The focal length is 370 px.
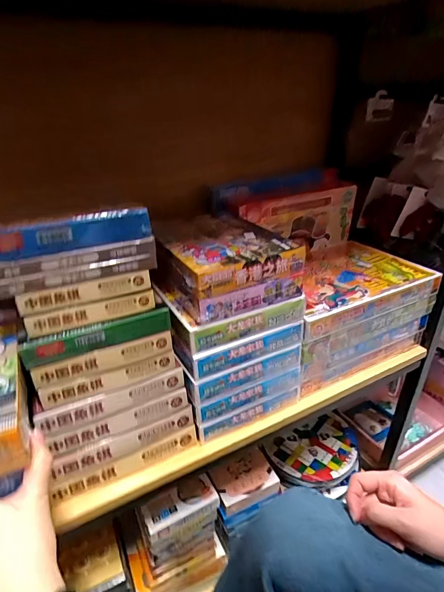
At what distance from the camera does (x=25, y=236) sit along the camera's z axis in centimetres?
30.8

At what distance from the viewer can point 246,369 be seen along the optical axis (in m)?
0.46

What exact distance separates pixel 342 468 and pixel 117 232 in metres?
0.68

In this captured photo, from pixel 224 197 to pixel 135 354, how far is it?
325 millimetres

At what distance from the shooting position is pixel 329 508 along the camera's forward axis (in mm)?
394

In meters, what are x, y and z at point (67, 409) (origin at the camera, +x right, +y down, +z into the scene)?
(-0.160, 0.118, 0.380)

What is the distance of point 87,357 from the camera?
0.37 metres

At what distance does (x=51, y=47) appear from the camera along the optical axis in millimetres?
450

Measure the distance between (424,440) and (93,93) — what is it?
3.298ft

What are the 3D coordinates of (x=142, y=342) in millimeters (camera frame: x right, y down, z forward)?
(-85, 50, 394)

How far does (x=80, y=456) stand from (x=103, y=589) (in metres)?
0.26

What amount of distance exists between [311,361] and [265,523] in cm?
20.9

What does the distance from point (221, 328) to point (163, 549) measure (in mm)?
374

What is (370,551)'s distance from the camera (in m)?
0.36

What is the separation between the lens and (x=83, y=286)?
34.4cm

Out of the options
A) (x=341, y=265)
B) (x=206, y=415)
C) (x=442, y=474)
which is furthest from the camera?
(x=442, y=474)

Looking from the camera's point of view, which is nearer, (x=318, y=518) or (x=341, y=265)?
(x=318, y=518)

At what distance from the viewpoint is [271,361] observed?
0.48 meters

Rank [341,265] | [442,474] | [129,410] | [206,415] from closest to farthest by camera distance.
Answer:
1. [129,410]
2. [206,415]
3. [341,265]
4. [442,474]

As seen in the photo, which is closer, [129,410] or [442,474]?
[129,410]

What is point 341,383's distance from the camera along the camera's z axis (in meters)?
0.58

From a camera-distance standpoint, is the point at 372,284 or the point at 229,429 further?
the point at 372,284

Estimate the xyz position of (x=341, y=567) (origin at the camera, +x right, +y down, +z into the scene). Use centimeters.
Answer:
(11.3, 25.9, 35.0)
